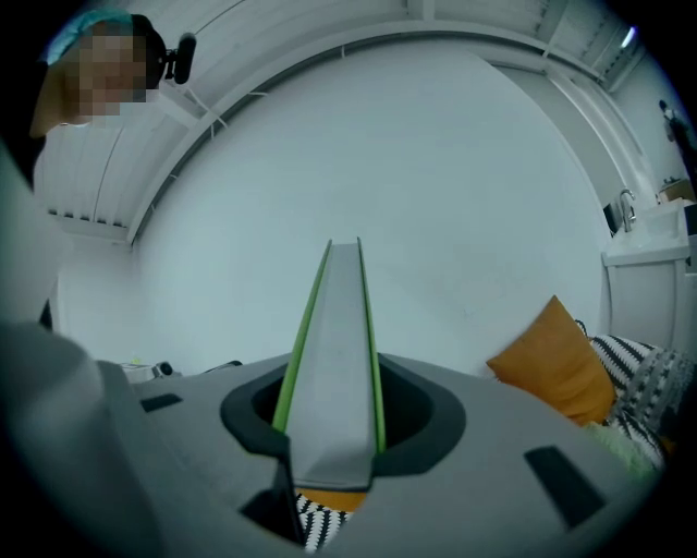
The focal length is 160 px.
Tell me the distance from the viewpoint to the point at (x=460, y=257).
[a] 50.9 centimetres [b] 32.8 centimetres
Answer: [a] 50.9 centimetres
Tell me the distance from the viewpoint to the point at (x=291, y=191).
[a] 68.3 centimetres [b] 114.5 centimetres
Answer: [a] 68.3 centimetres
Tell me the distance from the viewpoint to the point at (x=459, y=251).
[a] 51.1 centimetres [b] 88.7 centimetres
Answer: [a] 51.1 centimetres
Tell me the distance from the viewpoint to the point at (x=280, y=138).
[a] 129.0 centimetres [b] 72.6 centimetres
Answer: [b] 72.6 centimetres
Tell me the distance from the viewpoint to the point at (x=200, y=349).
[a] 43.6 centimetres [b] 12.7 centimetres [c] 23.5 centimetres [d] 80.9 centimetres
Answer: [d] 80.9 centimetres
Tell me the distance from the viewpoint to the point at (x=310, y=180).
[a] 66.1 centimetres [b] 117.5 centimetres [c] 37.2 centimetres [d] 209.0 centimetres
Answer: [a] 66.1 centimetres
